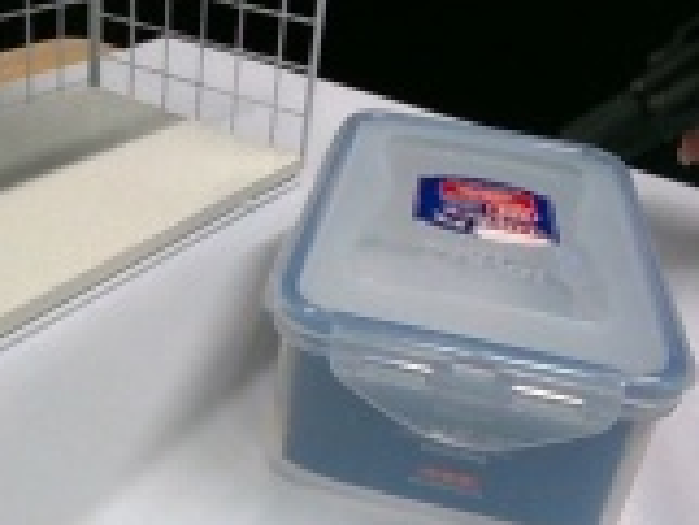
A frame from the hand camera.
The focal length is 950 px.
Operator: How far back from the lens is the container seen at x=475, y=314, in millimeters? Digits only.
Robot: 293
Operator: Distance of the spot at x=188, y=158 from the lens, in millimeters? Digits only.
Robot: 491
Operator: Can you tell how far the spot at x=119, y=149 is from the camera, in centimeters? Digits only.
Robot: 49.0
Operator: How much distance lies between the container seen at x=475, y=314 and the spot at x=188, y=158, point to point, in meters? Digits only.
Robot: 0.244
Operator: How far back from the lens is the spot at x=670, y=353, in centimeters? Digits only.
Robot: 29.0
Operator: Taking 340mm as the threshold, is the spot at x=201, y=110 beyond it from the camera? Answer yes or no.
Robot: Yes
